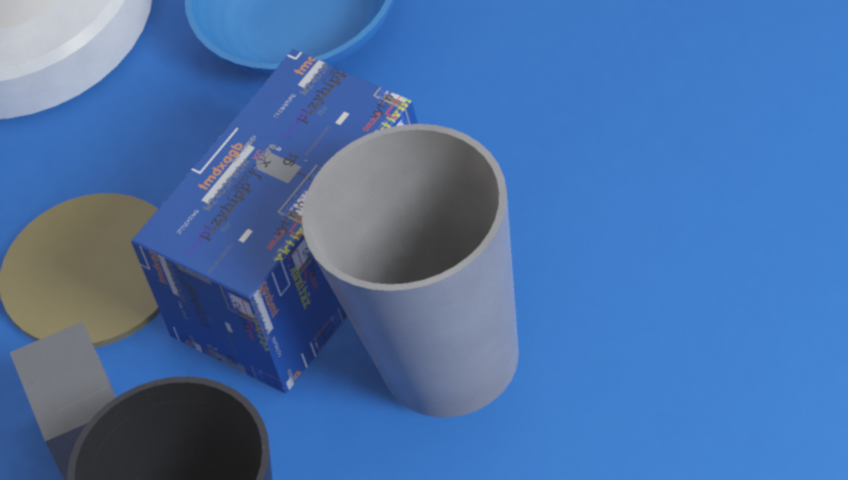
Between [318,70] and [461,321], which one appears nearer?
[461,321]

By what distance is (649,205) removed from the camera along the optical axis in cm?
148.4

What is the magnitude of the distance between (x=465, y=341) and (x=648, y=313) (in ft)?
0.34

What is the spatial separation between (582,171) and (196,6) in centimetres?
20.8

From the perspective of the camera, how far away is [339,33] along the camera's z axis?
157.3 centimetres

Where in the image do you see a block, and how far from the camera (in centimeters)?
(63, 387), 142.1 centimeters

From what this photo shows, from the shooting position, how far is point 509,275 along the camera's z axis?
1.39 m

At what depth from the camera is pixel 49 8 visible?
5.162ft

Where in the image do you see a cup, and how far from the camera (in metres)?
[415,233], 1.433 metres

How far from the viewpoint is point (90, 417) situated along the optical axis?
1409 mm

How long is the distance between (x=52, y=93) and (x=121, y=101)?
0.03 meters

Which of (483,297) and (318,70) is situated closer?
(483,297)

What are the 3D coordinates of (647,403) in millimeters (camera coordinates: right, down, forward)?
(95, 70, 1422)

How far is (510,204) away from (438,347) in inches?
5.33

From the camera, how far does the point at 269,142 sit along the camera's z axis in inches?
57.07

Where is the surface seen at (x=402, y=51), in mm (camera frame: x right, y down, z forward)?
(-10, -89, 1564)

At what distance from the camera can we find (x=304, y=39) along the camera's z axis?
157.5 cm

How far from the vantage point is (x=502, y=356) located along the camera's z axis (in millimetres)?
1418
